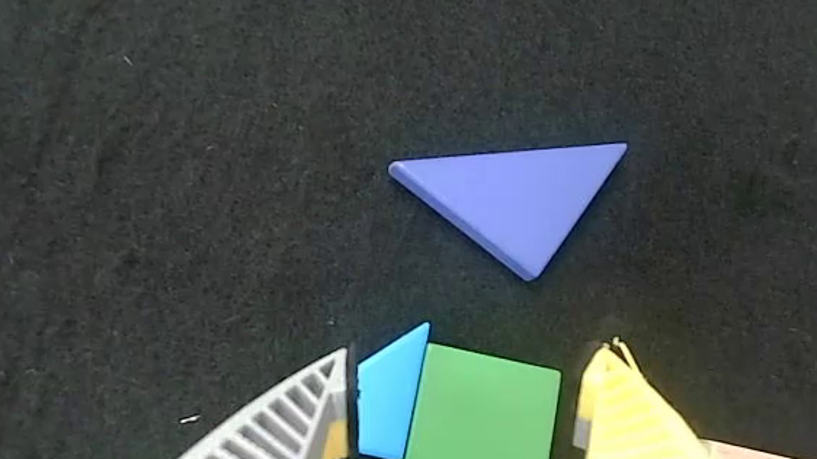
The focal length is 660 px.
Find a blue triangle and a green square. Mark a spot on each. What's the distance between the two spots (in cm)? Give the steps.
Blue triangle: pixel (516, 204), depth ≈ 17.0 cm
Green square: pixel (479, 448), depth ≈ 15.6 cm
Gap across the image ≈ 6.0 cm
Depth gap = 17.0 − 15.6 = 1.4 cm
Straight-line distance = √(gap across the image² + depth gap²) = √(6.0² + 1.4²) = 6.2 cm
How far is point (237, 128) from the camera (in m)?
0.170
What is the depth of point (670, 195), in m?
0.185
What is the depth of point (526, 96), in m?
0.183
